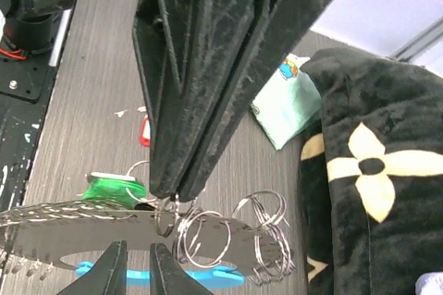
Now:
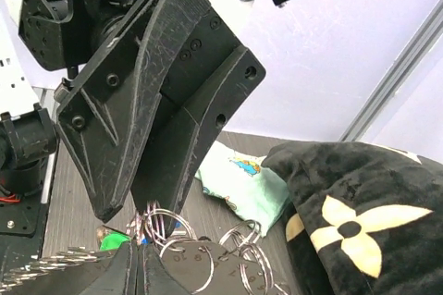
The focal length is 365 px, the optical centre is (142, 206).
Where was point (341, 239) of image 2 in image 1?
[359, 175]
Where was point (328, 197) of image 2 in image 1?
[362, 125]
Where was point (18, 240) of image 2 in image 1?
[19, 104]
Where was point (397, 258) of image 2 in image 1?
[408, 208]
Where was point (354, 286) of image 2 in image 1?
[354, 225]
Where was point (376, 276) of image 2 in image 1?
[380, 220]
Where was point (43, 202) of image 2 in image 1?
[52, 64]
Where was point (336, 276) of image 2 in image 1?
[339, 210]
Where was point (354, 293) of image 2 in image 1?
[351, 232]
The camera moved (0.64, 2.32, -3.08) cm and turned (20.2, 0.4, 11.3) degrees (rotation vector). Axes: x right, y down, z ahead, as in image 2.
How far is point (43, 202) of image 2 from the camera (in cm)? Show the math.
Same point in image 1: (52, 64)
Lens distortion: small
Corrected for the turn = (52, 64) rotated by (-20.2, -0.4, -11.3) degrees = (42, 217)
Shift in y = 217 - 202 = 15 px
Pixels from centre = 217 - 206 = 11 px
Depth = (focal length × move down - pixels from centre × move ahead) / shift = (365 × 2.32 - 11 × (-3.08)) / 15 = (846.8 - (-33.88)) / 15 = 880.68 / 15 = 58.7 cm
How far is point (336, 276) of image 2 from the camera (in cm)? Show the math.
Same point in image 1: (339, 210)
Lens distortion: small
Corrected for the turn = (339, 210) rotated by (-20.2, -0.4, -11.3) degrees = (355, 302)
Shift in y = 302 - 276 = 26 px
Pixels from centre = 302 - 206 = 96 px
Depth = (focal length × move down - pixels from centre × move ahead) / shift = (365 × 2.32 - 96 × (-3.08)) / 26 = (846.8 - (-295.68)) / 26 = 1142.48 / 26 = 43.9 cm
